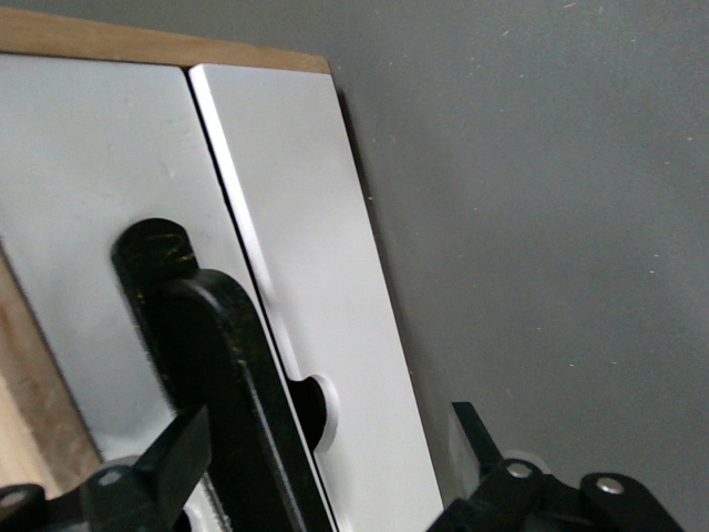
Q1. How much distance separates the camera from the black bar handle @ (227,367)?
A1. 150 mm.

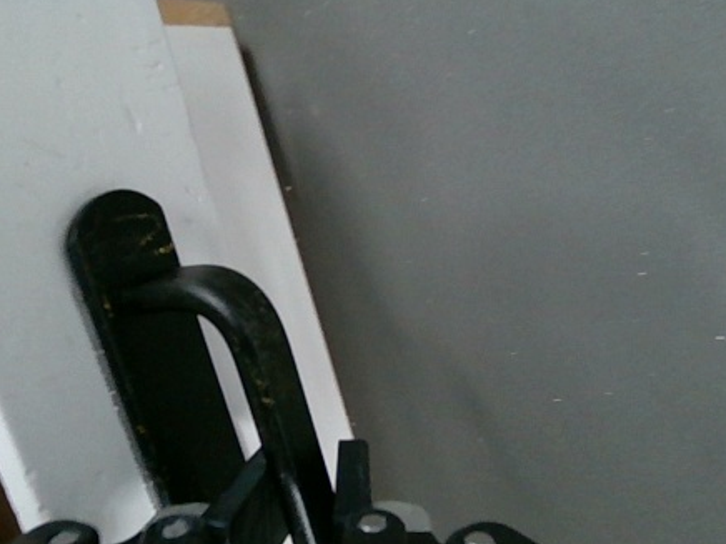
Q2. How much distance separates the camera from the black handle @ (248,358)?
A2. 136 mm.

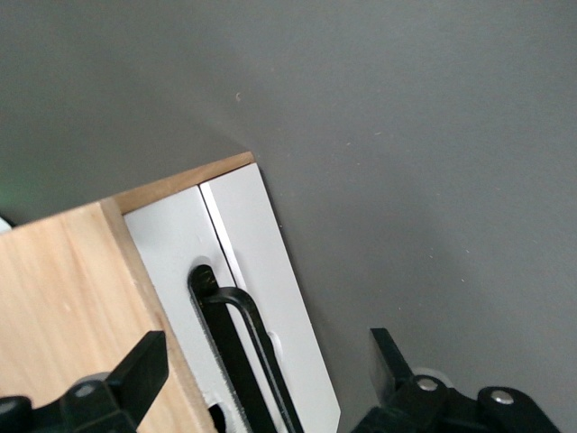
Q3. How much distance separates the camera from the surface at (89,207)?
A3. 188 mm.

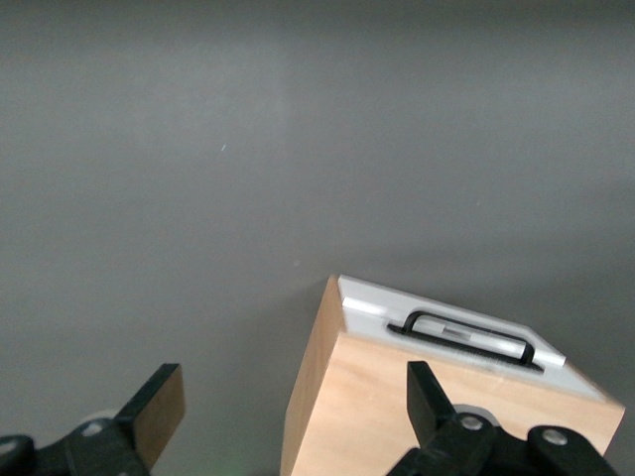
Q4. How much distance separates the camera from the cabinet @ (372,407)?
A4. 421 mm.

